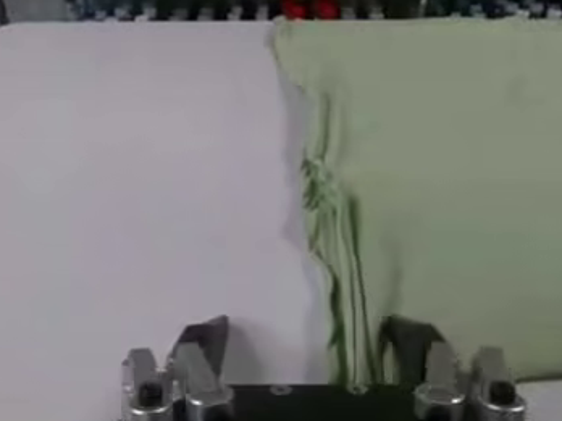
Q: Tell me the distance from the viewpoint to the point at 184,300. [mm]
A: 284
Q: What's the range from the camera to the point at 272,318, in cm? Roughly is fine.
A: 27
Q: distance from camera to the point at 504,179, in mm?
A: 361
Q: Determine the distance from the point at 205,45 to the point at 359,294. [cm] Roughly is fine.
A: 37
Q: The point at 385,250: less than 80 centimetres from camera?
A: yes
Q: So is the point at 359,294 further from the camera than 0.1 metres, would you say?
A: yes
